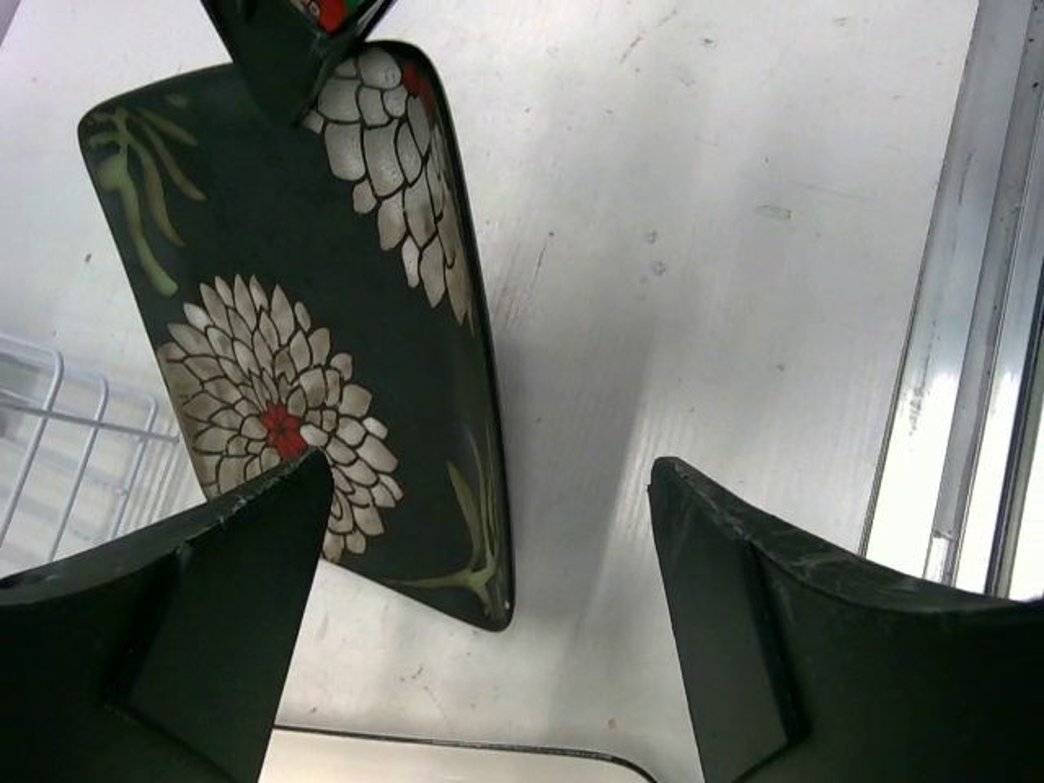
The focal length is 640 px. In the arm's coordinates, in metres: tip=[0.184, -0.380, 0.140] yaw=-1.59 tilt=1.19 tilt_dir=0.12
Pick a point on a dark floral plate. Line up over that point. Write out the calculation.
Dark floral plate: pixel (302, 260)
Spot straight below the gripper: (604, 519)
Offset right in the picture ≈ -0.084 m
Offset up in the picture ≈ 0.085 m
Picture right, in the arm's axes = (cos(yaw), sin(yaw)) = (cos(-1.59), sin(-1.59)) = (-0.019, -1.000)
Picture up, in the arm's axes = (-sin(yaw), cos(yaw)) = (1.000, -0.019)
Move = offset right · picture right + offset up · picture up = -0.084 · (-0.019, -1.000) + 0.085 · (1.000, -0.019) = (0.087, 0.082) m
Goal = tip + move = (0.184, -0.380) + (0.087, 0.082) = (0.271, -0.298) m
Distance to move = √(0.087² + 0.082²) = 0.120 m
Lined up before the move (within 0.02 m)? 0.120 ≥ 0.02, so no
